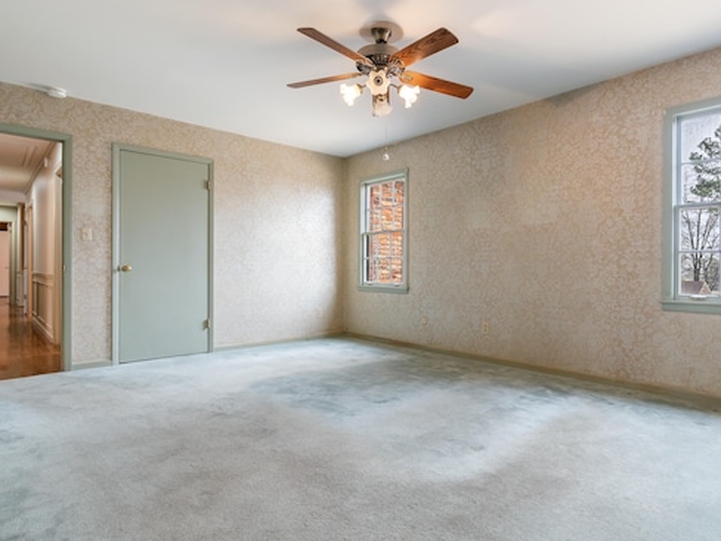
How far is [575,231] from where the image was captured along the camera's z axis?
13.1 feet

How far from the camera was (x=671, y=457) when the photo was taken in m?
2.26

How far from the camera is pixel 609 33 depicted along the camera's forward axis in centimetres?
298

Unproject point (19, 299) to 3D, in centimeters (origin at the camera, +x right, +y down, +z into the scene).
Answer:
(-788, 66, 1138)

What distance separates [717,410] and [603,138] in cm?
235

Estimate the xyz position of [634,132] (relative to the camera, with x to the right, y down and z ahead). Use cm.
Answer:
(232, -117, 357)

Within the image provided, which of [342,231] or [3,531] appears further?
[342,231]

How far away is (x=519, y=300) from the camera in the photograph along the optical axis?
4.47m

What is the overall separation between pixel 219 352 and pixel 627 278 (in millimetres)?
4435

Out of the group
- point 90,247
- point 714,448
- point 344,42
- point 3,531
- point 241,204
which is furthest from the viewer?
point 241,204

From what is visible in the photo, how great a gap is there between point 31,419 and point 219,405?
1157 millimetres

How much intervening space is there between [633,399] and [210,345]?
445cm

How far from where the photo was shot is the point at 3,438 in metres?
2.89

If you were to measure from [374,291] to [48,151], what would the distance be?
4773mm

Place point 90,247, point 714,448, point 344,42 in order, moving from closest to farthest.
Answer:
point 714,448 → point 344,42 → point 90,247

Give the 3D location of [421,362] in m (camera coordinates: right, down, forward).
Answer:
(0.67, 0.99, 4.79)

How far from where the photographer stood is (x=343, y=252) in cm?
673

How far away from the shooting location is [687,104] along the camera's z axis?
3.24 metres

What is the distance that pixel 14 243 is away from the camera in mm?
11967

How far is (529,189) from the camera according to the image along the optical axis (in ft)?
14.4

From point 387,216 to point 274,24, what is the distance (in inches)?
133

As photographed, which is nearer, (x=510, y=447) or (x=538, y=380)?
(x=510, y=447)

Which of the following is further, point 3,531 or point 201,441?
point 201,441
